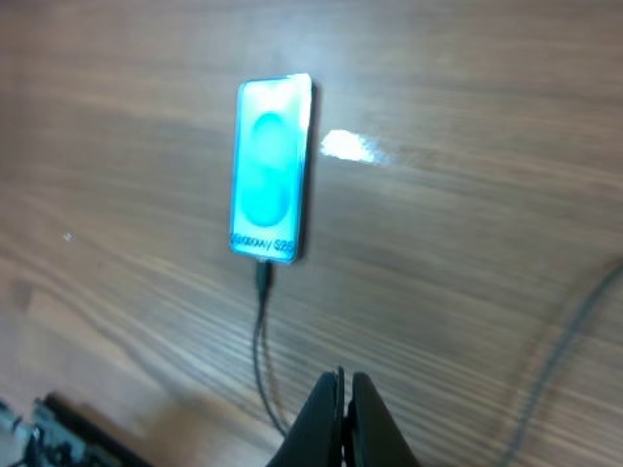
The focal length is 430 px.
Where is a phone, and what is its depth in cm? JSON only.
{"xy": [275, 99], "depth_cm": 34.1}
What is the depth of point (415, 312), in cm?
30.2
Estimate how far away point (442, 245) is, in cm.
29.2
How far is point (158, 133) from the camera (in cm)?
41.6
